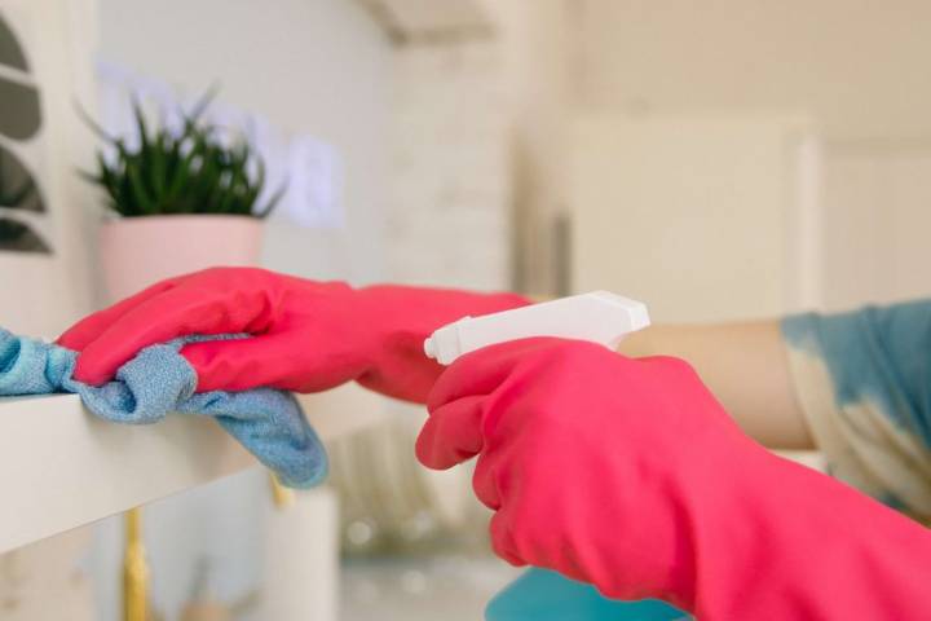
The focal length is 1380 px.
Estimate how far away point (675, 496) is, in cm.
56.0
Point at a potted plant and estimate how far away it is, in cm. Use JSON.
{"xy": [177, 202], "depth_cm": 85.9}
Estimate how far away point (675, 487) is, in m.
0.560
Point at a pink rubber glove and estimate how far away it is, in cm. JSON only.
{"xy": [283, 330], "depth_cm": 70.5}
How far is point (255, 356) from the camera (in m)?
0.669
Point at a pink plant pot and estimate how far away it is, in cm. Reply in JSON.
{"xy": [172, 249], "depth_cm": 83.7}
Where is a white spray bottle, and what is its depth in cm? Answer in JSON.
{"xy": [543, 322], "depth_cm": 62.2}
